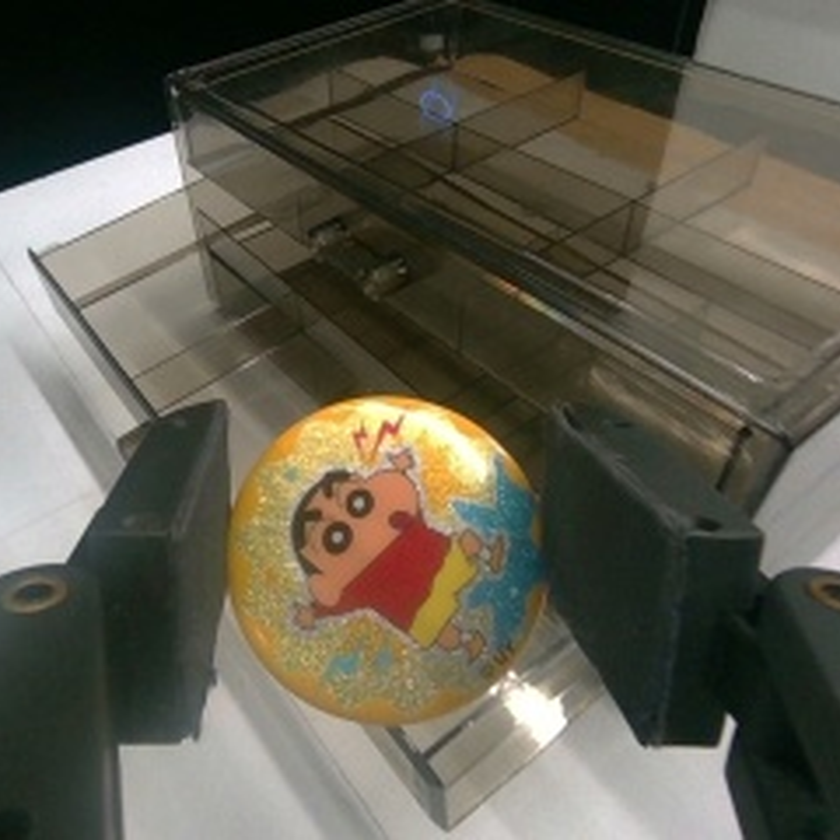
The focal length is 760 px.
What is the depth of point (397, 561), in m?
0.09
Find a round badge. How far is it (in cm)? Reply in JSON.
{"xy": [386, 565], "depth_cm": 8.5}
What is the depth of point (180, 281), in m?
0.31
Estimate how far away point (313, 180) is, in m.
0.22
